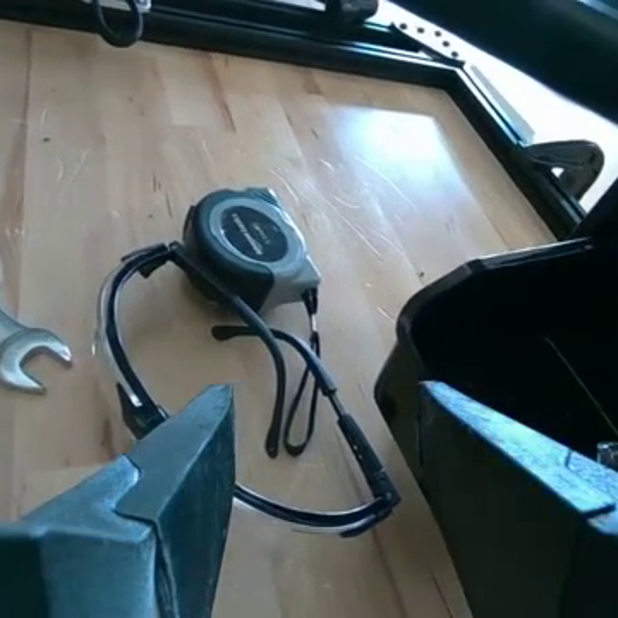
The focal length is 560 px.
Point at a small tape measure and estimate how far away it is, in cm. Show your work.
Pixel: (242, 237)
Endpoints: (211, 192), (285, 302)
Size in the image = sqrt((285 - 211)^2 + (302 - 192)^2) = 133 px
Physical size ≈ 6.6 cm
Distance = focal length * physical size / size in the image = 560 * 6.6 / 133 = 27.8 cm
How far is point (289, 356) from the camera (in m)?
0.267
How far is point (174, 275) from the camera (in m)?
0.280
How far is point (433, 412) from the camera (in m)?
0.095
